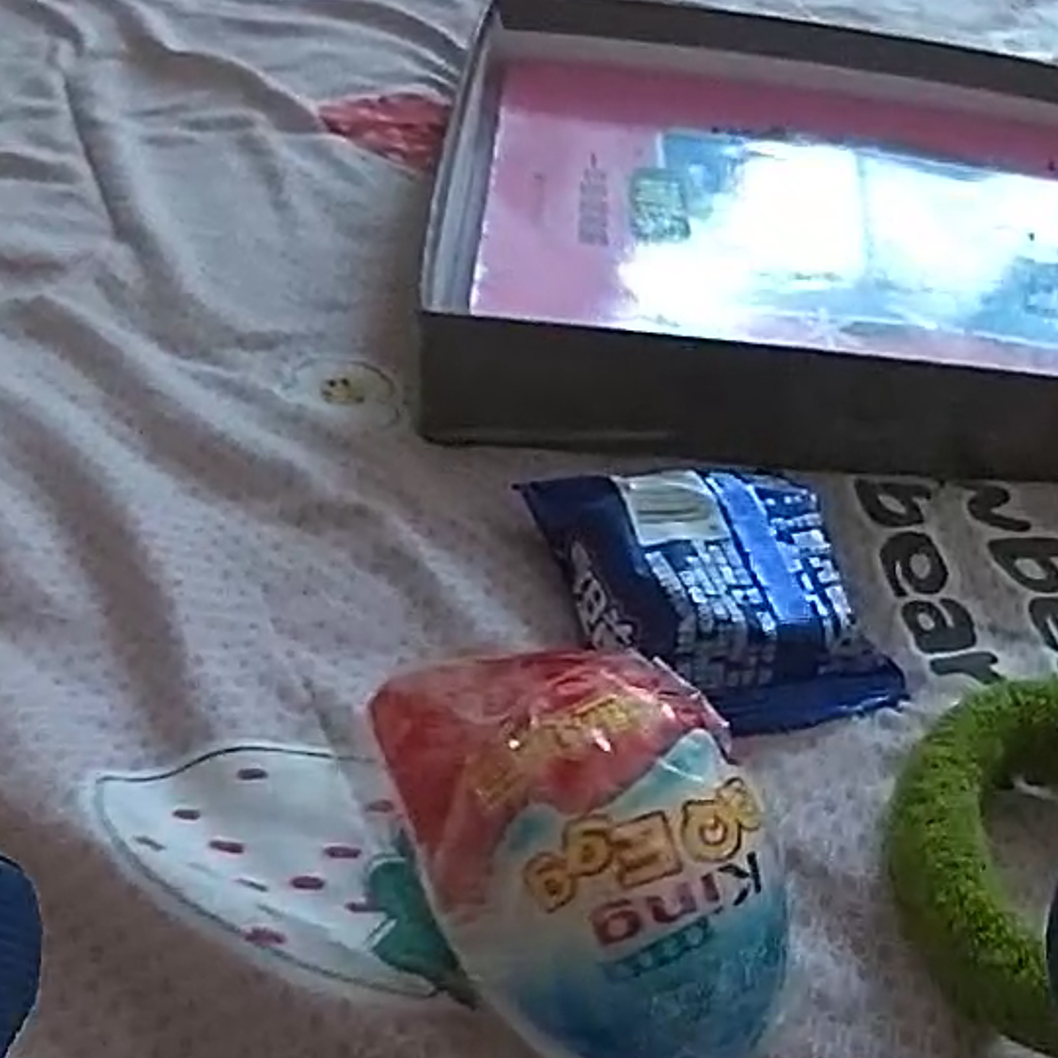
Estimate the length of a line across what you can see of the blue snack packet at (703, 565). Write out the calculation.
True span ~ 6.2 cm
Edge pixels: (663, 473), (776, 733)
Span in pixels = sqrt((776 - 663)**2 + (733 - 473)**2) = 283 px
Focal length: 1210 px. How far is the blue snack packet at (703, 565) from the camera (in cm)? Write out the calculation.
Distance = focal length * true span / span in pixels = 1210 * 6.2 / 283 = 26.5 cm
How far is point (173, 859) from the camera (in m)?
0.192
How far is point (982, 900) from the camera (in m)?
0.184
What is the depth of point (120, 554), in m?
0.249
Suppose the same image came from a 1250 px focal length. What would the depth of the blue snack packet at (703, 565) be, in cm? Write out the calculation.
Distance = focal length * true span / span in pixels = 1250 * 6.2 / 283 = 27.4 cm
